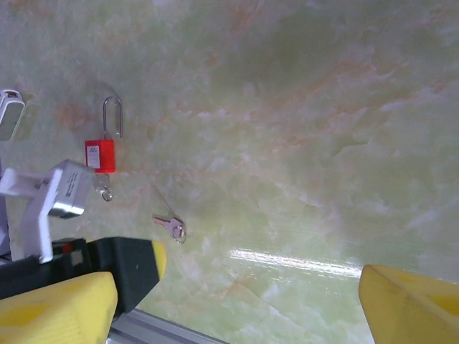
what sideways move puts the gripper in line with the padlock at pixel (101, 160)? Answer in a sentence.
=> The horizontal offset in the image from the tool tip to the padlock at pixel (101, 160) is 0.175 m left.
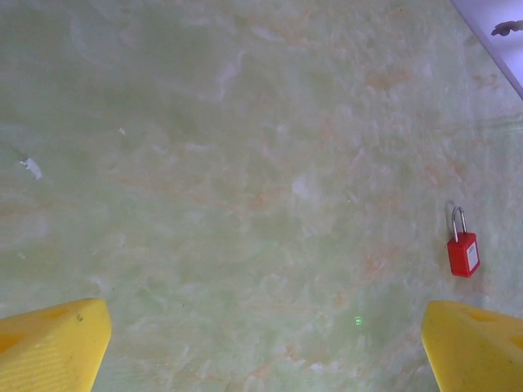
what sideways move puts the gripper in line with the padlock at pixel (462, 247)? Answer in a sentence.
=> The horizontal offset in the image from the tool tip to the padlock at pixel (462, 247) is 0.240 m right.
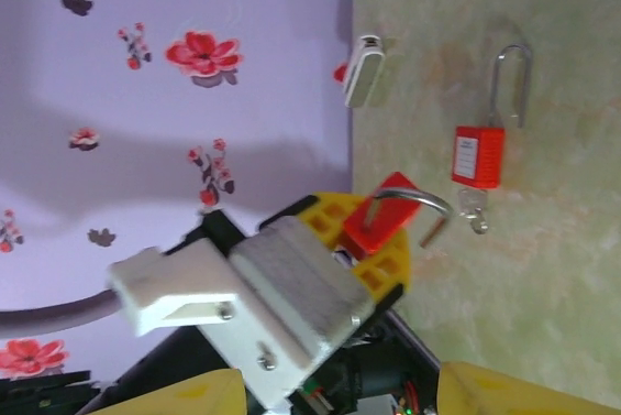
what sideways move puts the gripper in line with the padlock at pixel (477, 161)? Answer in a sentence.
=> The horizontal offset in the image from the tool tip to the padlock at pixel (477, 161) is 0.106 m right.
